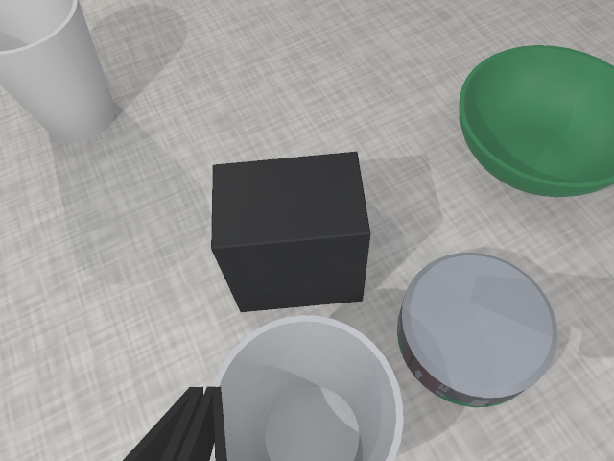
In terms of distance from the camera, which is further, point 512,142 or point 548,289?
point 512,142

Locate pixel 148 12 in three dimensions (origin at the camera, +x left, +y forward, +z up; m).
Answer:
(0.151, 0.481, 0.207)

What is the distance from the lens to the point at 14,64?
32.2 centimetres

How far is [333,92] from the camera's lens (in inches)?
16.45

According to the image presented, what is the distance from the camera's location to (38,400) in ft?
1.00

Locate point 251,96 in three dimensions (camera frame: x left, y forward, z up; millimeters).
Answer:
(46, 420, 111)

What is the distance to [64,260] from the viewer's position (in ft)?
1.16

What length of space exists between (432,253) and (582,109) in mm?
164

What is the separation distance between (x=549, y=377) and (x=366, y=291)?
0.12 metres

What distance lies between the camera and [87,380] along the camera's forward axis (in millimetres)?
310

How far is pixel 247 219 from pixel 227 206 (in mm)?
14

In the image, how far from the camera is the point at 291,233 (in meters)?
0.25

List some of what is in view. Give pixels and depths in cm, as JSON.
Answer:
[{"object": "bowl", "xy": [542, 119], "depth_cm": 38.7}, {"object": "box", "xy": [291, 230], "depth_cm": 25.1}, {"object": "cup", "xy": [309, 395], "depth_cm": 29.5}, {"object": "can", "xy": [476, 329], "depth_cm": 27.7}]

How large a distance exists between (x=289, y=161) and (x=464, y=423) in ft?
0.58

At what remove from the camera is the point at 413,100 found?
40.9 cm

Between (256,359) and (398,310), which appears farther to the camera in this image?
(398,310)

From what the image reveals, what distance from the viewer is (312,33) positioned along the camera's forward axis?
455mm

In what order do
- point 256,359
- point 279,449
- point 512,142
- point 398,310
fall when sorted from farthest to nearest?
point 512,142 → point 398,310 → point 279,449 → point 256,359
